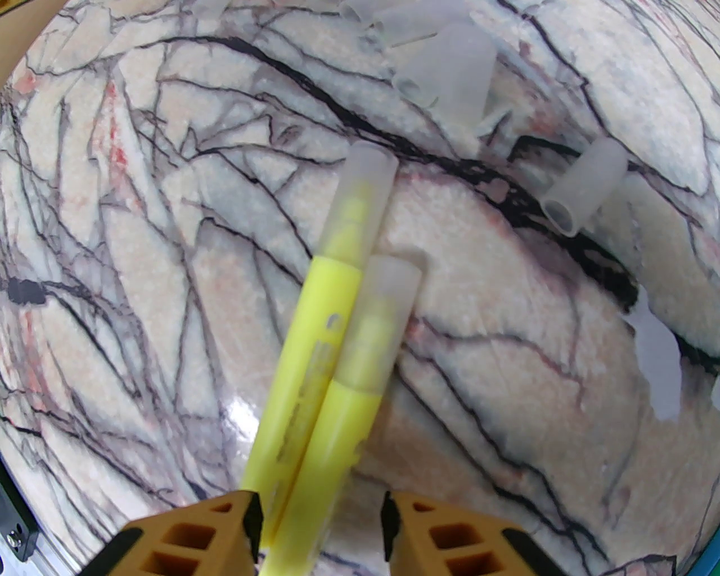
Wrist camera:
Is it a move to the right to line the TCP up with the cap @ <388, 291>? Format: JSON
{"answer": true}

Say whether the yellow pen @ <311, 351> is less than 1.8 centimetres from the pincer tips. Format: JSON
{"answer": false}

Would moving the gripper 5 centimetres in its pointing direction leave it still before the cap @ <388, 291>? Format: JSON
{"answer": false}

